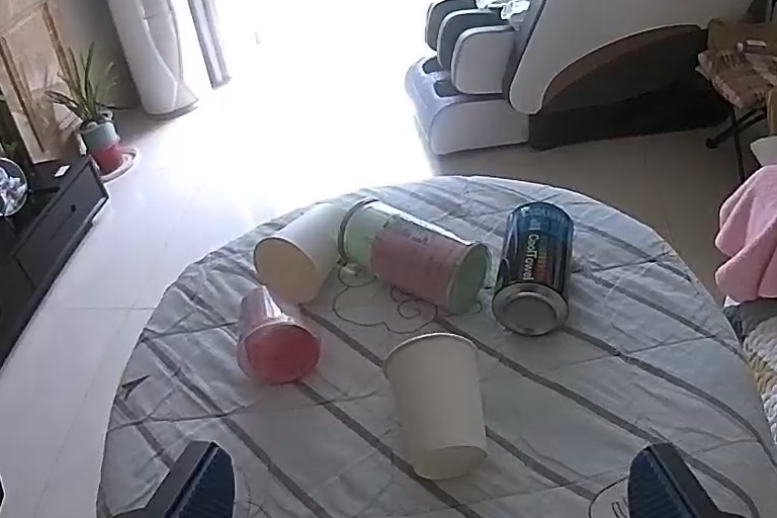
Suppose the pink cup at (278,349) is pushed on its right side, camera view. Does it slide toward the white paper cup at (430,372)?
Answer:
No
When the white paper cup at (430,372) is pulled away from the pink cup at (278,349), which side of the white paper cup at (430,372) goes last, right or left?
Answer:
Left
